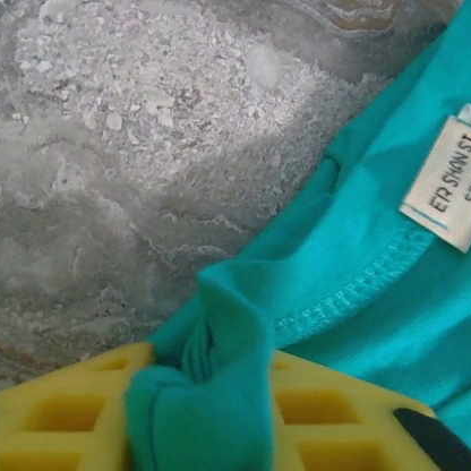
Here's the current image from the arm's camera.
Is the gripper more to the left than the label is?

Yes.

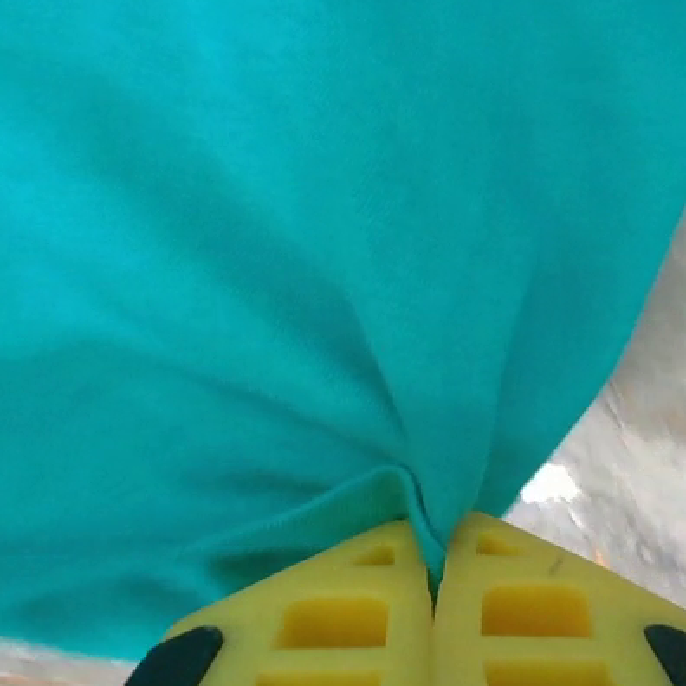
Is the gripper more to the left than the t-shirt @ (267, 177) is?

No.

